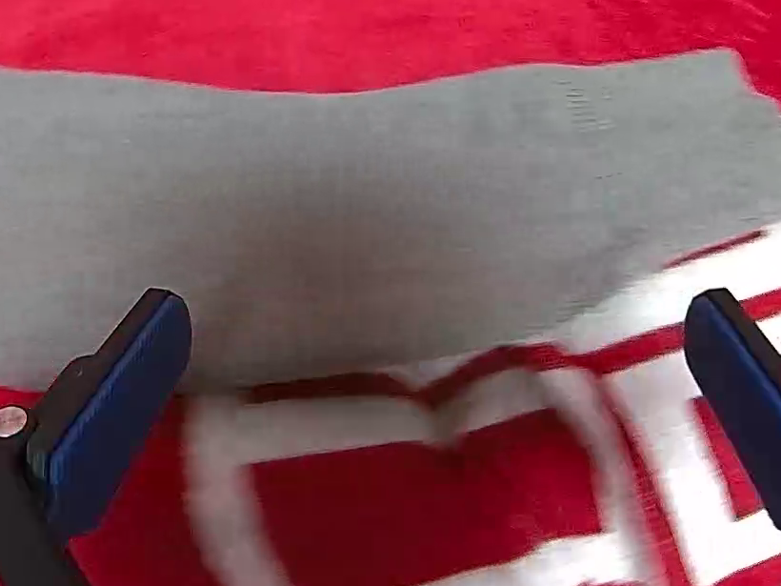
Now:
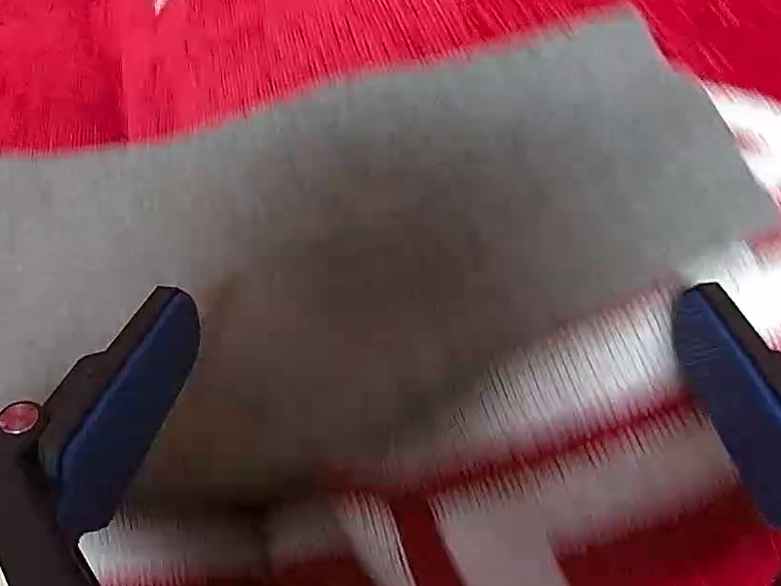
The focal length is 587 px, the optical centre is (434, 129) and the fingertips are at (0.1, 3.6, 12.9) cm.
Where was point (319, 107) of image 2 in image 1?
[504, 85]
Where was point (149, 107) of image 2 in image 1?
[315, 63]
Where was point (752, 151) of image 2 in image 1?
out of view
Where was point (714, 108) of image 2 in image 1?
out of view
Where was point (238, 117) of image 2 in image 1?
[425, 84]
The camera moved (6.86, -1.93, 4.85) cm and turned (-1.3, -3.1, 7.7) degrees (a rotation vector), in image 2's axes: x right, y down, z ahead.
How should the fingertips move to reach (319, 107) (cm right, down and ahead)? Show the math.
Match in image 1: (504, 85)
Lens distortion: small
Without the rotation = (504, 85) rotated by (1.3, 3.1, -7.7) degrees = (529, 60)
Disparity in x = 529 - 319 = 210 px
Pixels from centre = 529 - 434 = 95 px
Depth = (focal length * move right - pixels from centre * move ahead) / disparity = (587 * 6.86 - 95 * 4.85) / 210 = (4026.82 - 460.75) / 210 = 3566.07 / 210 = 17.0 cm
Right of the camera = (x - centre x) * depth / focal length = (319 - 434) * 17.0 / 587 = -3.3 cm
Down from the camera = (y - centre y) * depth / focal length = (107 - 129) * 17.0 / 587 = -0.6 cm
From the fingertips = (right, down, depth) - fingertips = (-3.3, -0.6, 17.0) - (0.1, 3.6, 12.9) = (-3.4, -4.2, 4.1) cm
Between the fingers? no
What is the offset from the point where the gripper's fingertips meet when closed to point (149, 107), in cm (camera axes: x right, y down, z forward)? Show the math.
Match in image 1: (315, 63)
Lens distortion: too large to triangulate
Depth ~ 20.8 cm
Right of the camera ~ -11.1 cm
Down from the camera ~ -0.8 cm
From the fingertips = (right, down, depth) - fingertips = (-11.1, -0.8, 20.8) - (0.1, 3.6, 12.9) = (-11.2, -4.4, 7.9) cm
Between the fingers? no
